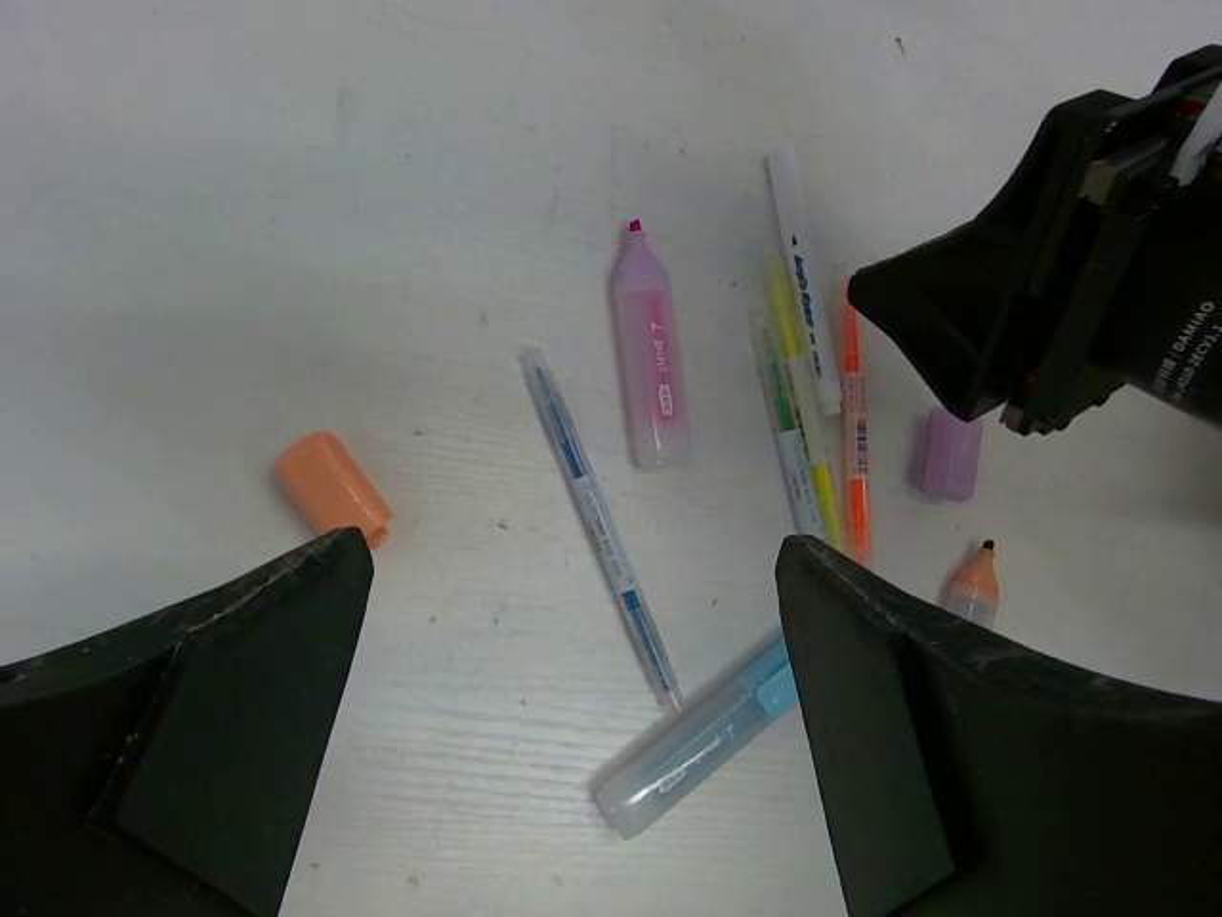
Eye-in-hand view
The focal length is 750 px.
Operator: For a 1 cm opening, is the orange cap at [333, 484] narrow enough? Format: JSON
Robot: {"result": false}
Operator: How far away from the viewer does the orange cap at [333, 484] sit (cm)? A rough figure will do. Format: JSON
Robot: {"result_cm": 26}
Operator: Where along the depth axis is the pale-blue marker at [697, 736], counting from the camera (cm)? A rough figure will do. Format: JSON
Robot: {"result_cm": 30}
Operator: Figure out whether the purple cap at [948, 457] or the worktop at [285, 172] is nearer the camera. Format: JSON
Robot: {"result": "worktop"}
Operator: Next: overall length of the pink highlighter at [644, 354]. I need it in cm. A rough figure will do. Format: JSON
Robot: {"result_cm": 10}
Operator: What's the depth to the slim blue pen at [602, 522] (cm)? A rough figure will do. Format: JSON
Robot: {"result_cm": 30}
